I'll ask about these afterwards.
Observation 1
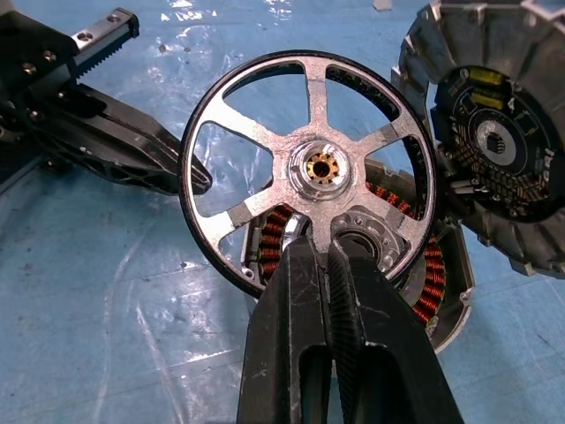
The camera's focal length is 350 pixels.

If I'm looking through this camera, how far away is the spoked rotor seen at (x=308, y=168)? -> 102 millimetres
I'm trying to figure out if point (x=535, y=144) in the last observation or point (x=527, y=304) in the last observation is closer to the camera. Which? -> point (x=535, y=144) in the last observation
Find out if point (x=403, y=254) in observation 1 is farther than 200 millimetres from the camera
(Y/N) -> N
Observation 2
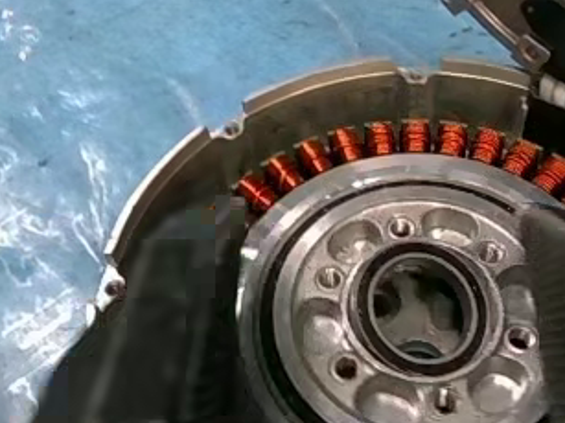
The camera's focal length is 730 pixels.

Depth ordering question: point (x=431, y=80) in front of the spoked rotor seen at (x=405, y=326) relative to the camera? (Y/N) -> N
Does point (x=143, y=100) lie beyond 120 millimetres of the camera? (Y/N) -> Y
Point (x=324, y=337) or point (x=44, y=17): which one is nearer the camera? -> point (x=324, y=337)
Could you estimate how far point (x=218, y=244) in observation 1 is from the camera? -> 96 millimetres
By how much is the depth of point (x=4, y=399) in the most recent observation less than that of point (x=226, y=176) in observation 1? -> 57 millimetres
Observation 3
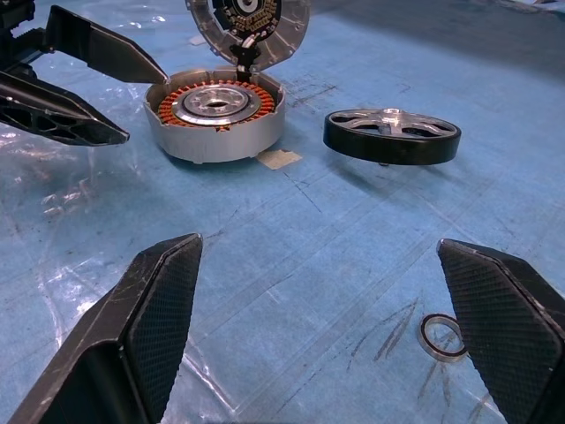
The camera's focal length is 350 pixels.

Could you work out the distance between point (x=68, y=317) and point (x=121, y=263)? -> 33 millimetres
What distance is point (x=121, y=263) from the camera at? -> 177 millimetres
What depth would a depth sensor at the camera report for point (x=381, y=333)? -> 148 millimetres
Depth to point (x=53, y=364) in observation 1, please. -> 139 millimetres
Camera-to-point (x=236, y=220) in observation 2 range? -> 102 millimetres
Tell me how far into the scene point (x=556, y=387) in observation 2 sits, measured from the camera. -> 92 millimetres
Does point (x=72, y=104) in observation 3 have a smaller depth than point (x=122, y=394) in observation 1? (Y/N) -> N
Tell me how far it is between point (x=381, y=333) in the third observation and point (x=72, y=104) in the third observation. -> 176 millimetres
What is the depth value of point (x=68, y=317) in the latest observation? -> 156 millimetres
